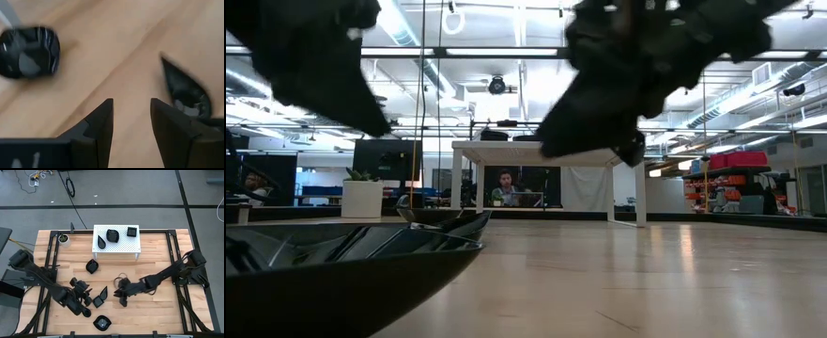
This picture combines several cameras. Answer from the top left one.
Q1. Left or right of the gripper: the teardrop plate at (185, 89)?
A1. right

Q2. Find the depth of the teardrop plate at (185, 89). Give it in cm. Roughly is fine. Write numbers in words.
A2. twenty-one centimetres

